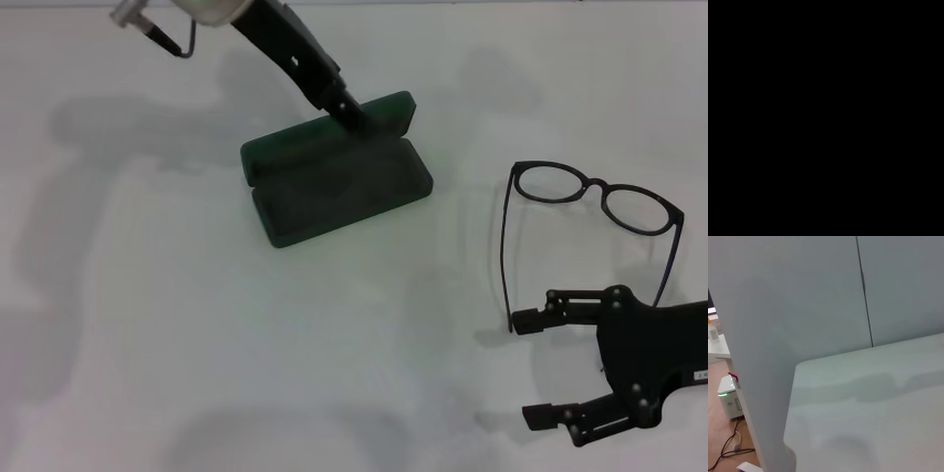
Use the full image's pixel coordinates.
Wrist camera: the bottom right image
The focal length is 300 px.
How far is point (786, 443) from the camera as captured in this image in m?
0.439

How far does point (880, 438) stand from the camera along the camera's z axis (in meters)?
0.417

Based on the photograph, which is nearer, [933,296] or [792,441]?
[792,441]

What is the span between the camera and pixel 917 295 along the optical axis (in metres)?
0.793

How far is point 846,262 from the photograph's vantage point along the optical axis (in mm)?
731

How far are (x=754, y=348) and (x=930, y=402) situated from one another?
1.528ft

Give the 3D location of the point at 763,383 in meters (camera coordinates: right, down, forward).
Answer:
(-0.170, 0.079, 0.811)

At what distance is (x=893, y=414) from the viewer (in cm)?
46.9

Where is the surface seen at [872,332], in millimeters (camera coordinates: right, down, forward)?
(125, -58, 800)

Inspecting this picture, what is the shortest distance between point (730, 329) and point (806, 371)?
0.222m

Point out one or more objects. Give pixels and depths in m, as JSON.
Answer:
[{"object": "grey wall panel", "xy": [819, 295], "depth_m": 0.747}]

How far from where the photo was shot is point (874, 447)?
0.400 m

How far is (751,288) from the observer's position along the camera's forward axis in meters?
0.723

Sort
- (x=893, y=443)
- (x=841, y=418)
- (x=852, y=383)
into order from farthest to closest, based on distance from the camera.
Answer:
(x=852, y=383) → (x=841, y=418) → (x=893, y=443)

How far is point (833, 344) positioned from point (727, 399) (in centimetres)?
149.0

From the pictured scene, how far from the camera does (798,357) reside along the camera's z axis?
795 millimetres

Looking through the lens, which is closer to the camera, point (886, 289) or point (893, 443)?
point (893, 443)

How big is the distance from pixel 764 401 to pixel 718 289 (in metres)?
0.316
